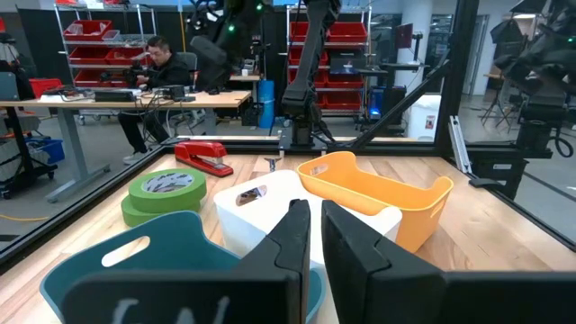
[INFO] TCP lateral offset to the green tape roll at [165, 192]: Left by 20.5 centimeters.
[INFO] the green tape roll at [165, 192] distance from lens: 44.8 centimeters.
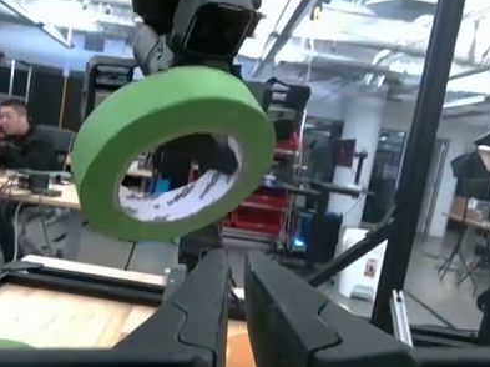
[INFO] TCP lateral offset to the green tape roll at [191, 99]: Left by 1.5 centimeters.
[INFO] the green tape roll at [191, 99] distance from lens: 18.7 centimeters.
